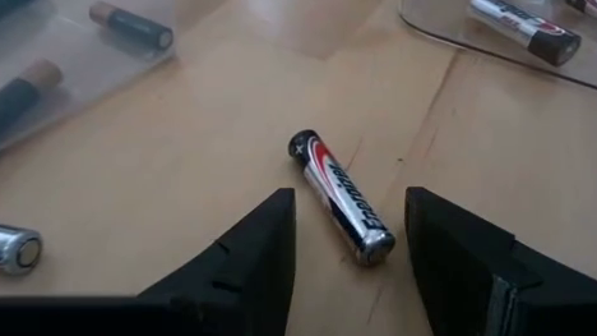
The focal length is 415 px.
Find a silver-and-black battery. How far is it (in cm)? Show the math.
Pixel: (341, 197)
Edge pixels: (324, 206), (356, 187)
Span in the image = √((356 - 324)² + (206 - 187)²) = 37 px
Physical span ≈ 1.0 cm
Depth = focal length × physical span / span in the image = 415 × 1.0 / 37 = 11.2 cm
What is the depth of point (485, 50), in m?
0.184
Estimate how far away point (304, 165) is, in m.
0.124
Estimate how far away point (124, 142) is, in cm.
13.5
